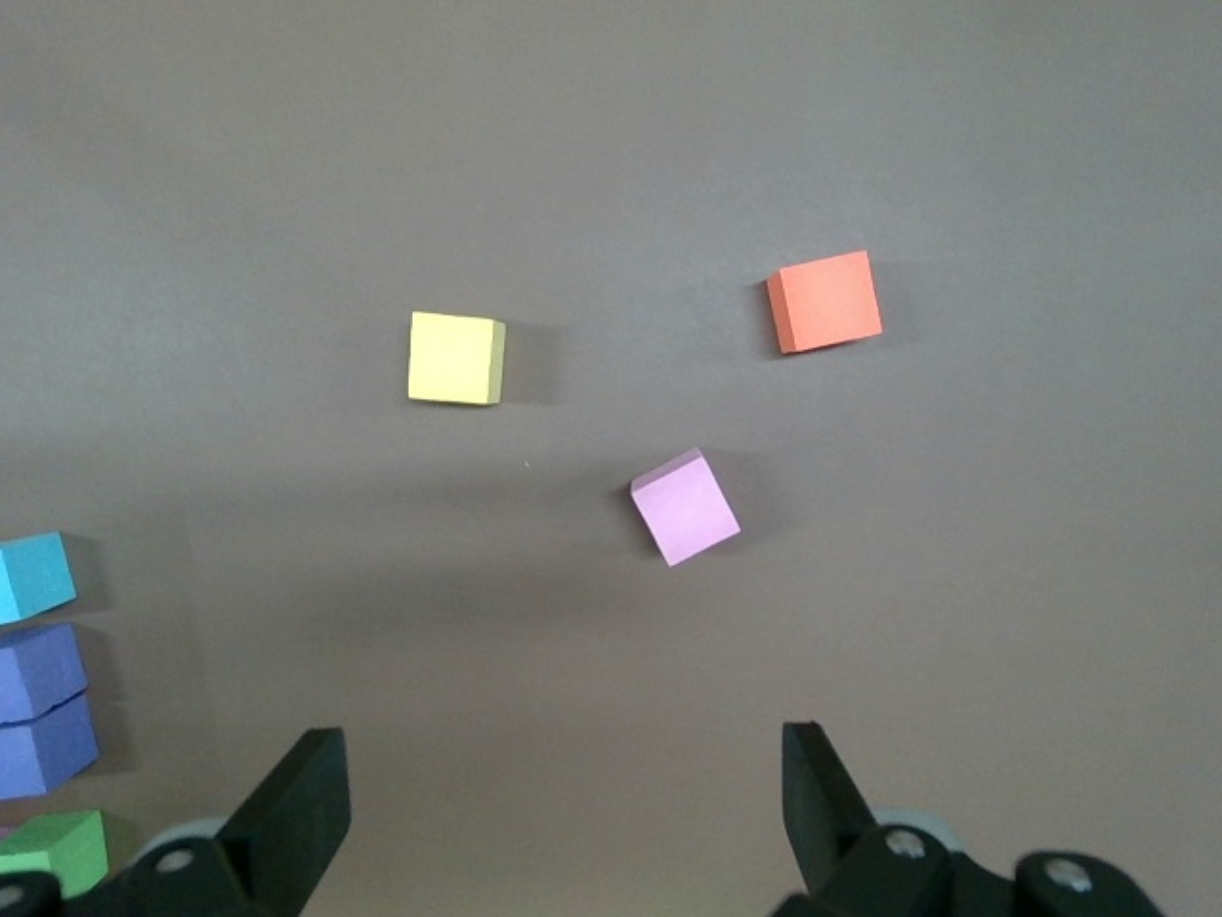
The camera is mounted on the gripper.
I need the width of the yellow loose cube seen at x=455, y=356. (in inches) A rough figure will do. ~3 inches
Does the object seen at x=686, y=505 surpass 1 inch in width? yes
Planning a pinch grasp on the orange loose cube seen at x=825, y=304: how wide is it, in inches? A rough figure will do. ~3 inches
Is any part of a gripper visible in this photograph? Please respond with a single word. Yes
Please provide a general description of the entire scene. Several coloured blocks rest on a plain grey surface viewed from above, with some spread apart in the open and others gathered along the left edge. Two black gripper fingers extend into view from the bottom of the image.
